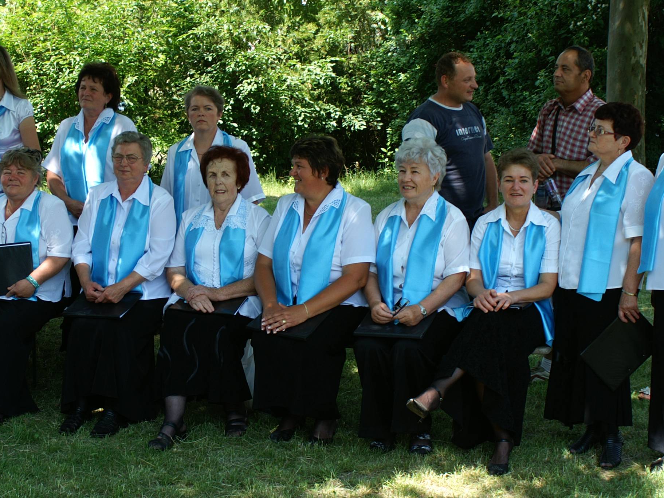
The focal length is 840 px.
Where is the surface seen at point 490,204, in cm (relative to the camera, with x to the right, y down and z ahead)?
(100, -28, 547)

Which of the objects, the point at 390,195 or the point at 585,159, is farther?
the point at 390,195

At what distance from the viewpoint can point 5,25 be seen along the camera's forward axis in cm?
1639

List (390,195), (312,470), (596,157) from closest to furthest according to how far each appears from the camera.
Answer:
(312,470), (596,157), (390,195)

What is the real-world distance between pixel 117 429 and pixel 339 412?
1215 millimetres

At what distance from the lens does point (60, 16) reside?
15.8m

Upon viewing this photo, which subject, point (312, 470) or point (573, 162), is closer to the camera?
point (312, 470)

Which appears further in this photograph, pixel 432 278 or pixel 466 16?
pixel 466 16

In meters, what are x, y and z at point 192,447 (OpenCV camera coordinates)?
(-0.72, 1.02, 4.31)

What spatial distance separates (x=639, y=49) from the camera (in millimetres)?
8013

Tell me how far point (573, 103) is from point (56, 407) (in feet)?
11.9

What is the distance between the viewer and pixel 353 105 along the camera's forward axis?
1917 cm

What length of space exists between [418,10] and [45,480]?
46.0 feet

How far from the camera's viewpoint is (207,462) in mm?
4113

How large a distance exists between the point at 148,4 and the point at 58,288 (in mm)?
13798

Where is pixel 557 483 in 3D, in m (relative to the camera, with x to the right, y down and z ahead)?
(1.01, 1.06, 3.91)

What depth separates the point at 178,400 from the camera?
14.7ft

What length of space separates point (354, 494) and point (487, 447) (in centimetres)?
87

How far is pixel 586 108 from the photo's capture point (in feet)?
17.2

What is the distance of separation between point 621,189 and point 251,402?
2.32 metres

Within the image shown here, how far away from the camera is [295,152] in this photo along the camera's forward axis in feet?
15.3

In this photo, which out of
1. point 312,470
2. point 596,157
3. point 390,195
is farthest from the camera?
point 390,195

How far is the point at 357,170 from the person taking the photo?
1828cm
